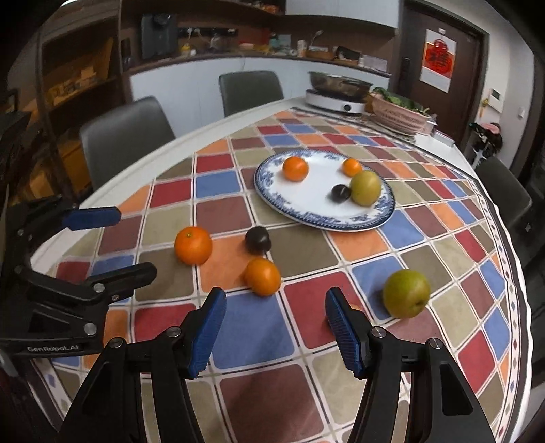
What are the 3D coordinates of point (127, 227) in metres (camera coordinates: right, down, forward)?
(-0.207, -0.011, 0.241)

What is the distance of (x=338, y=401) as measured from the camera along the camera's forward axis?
0.123 m

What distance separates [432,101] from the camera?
53.72 inches

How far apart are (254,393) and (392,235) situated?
0.797 feet

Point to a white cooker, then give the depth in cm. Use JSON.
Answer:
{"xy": [335, 98], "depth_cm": 61.2}

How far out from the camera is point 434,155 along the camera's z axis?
1.695 feet

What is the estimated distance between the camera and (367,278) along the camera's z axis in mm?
204

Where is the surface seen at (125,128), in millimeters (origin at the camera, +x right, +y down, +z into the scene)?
(-565, -399, 566)

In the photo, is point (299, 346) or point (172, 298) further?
point (172, 298)

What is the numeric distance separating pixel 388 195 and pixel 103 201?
485 mm

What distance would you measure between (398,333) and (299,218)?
16.6cm

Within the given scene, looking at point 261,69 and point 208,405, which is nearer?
point 208,405

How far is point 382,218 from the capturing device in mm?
250

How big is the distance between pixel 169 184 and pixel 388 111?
0.682 meters

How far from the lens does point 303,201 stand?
28.2 centimetres

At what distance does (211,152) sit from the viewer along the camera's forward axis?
38.6 centimetres

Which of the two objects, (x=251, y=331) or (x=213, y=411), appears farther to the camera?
(x=251, y=331)

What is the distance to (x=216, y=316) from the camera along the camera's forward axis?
10.0 centimetres
